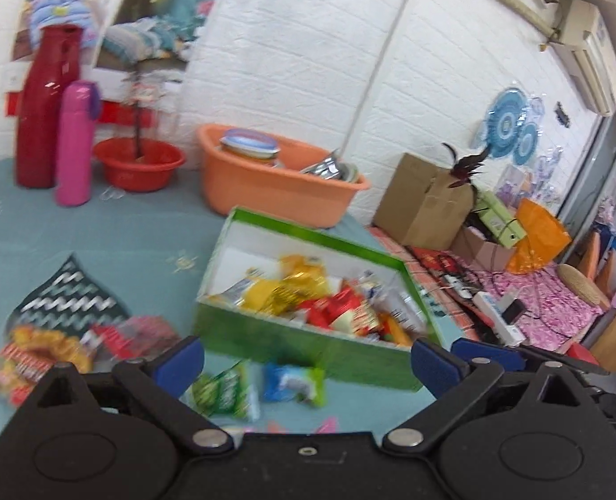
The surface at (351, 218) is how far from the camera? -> Around 78.5 cm.
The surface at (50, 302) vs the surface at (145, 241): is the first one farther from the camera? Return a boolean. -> False
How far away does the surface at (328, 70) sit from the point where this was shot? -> Around 71.1 cm.
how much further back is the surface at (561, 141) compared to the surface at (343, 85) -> Around 57.5 cm.
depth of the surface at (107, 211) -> Around 46.1 cm.
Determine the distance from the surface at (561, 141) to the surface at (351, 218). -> Around 146.2 cm.
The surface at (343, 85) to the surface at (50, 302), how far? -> Around 75.7 cm.
